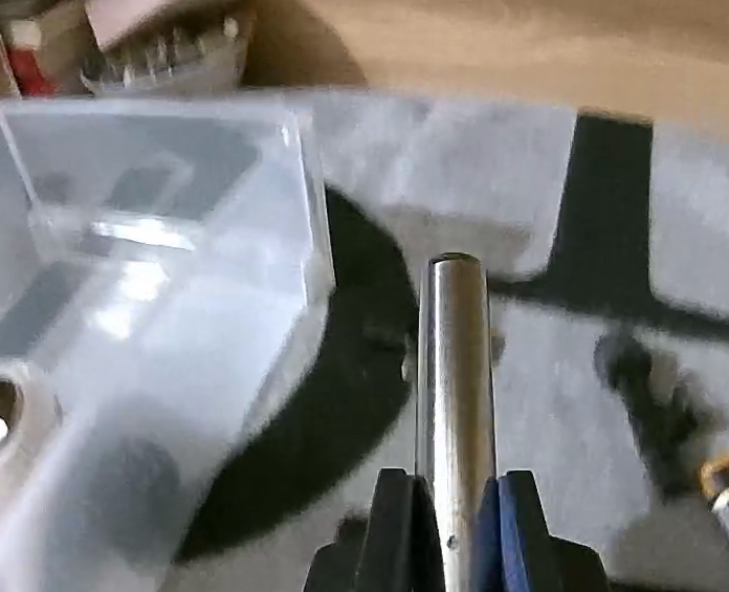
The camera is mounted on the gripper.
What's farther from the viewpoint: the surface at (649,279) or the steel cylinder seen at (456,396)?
the surface at (649,279)
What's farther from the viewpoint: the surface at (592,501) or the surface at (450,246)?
the surface at (450,246)
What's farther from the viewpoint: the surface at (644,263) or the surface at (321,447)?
the surface at (644,263)
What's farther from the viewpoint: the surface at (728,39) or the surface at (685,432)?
the surface at (728,39)
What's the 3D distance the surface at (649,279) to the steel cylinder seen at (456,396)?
16.4cm
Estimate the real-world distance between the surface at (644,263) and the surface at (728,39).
17.1cm
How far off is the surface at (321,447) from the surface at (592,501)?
8.7cm
